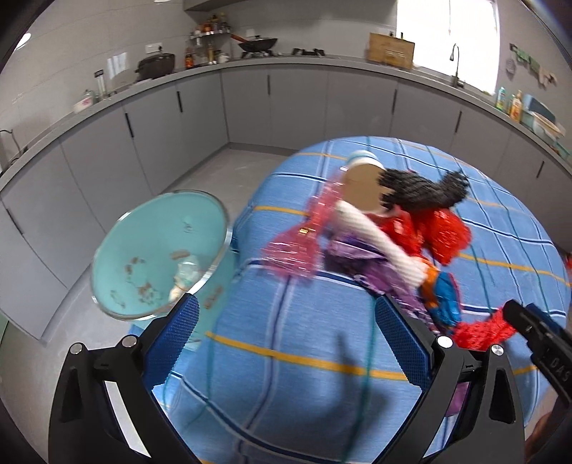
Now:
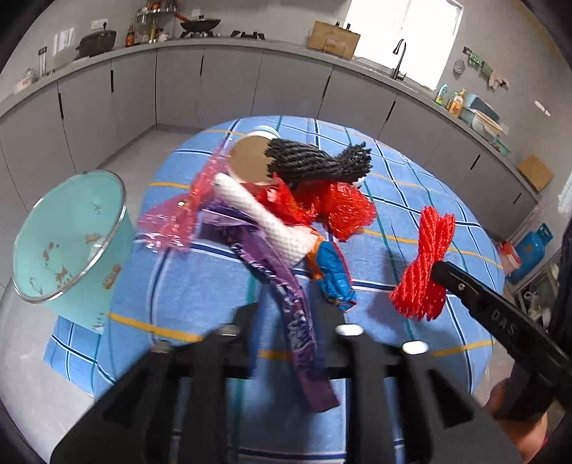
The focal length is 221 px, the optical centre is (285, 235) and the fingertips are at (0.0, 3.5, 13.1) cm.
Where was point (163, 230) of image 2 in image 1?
[288, 257]
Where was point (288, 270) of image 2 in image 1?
[414, 300]
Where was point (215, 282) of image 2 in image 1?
[341, 310]
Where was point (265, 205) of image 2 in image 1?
[391, 237]
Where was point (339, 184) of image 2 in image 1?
[441, 211]
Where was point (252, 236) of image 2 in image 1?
[381, 268]
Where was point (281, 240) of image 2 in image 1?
[410, 272]
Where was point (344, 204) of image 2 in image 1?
[447, 230]
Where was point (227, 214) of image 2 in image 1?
[361, 247]
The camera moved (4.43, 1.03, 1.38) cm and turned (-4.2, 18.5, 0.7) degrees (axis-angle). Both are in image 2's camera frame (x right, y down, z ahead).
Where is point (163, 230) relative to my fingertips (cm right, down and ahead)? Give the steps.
Match in image 1: (288, 257)
Lens distortion: too large to triangulate
Depth by eye ≈ 15.8 cm
Right of the camera ≈ -9.8 cm
Down from the camera ≈ -0.4 cm
From the fingertips = (right, down, depth) − fingertips = (-9.8, -0.4, 15.8) − (0.0, 3.5, 13.1) = (-9.8, -3.9, 2.7) cm
Would the fingertips close on that exact spot? no
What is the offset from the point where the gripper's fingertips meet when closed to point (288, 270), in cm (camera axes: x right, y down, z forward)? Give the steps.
Match in image 1: (414, 300)
Lens distortion: too large to triangulate
Depth by eye ≈ 16.6 cm
Right of the camera = (x − centre x) × depth / focal length = (288 − 285) × 16.6 / 221 = 0.2 cm
Down from the camera = (y − centre y) × depth / focal length = (270 − 235) × 16.6 / 221 = 2.6 cm
From the fingertips = (right, down, depth) − fingertips = (0.2, 2.6, 16.6) − (0.0, 3.5, 13.1) = (0.2, -0.9, 3.5) cm
Would the fingertips close on that exact spot? no
